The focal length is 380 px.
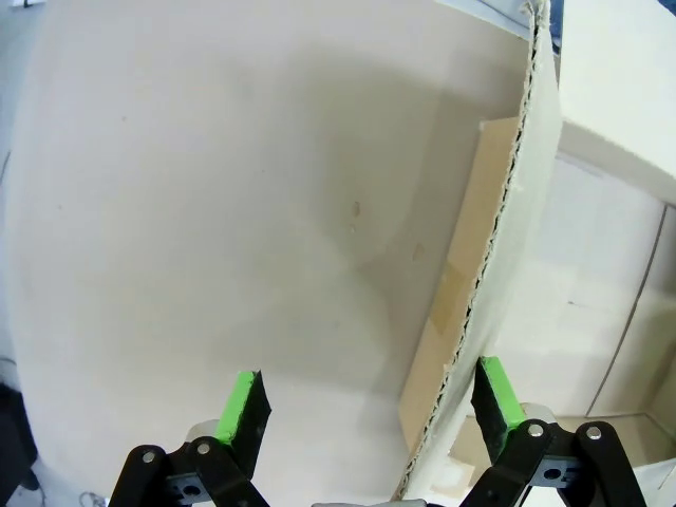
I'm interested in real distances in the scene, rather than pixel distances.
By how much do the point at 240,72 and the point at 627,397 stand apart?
1.730 ft

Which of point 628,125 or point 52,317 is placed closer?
point 628,125

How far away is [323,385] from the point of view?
0.32 m

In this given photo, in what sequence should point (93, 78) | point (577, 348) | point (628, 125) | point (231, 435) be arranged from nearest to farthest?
point (231, 435) < point (628, 125) < point (93, 78) < point (577, 348)

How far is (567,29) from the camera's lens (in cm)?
15.8

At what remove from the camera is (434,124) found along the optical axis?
0.26 m

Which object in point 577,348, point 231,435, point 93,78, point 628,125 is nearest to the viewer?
point 231,435

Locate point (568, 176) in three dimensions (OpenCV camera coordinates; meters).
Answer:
(0.190, -0.068, 0.270)

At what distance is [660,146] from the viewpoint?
0.575ft

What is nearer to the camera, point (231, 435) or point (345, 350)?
point (231, 435)

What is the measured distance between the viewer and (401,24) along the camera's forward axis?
0.24m

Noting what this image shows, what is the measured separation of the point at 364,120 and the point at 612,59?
17.4 cm

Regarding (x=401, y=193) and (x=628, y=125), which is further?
(x=401, y=193)

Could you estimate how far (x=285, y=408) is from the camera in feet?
1.06

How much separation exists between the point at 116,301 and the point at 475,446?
1.103ft

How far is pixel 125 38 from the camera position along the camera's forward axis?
0.752ft

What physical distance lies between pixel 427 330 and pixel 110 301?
270 millimetres

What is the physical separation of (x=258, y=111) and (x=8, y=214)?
0.852 feet

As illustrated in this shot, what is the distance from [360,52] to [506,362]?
0.29 metres

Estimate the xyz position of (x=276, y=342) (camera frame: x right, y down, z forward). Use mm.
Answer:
(-50, 68, 304)

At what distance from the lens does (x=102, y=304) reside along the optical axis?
289 mm

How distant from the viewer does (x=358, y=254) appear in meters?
0.28

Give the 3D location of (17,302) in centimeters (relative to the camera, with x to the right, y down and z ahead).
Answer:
(-32.1, 4.3, 28.6)
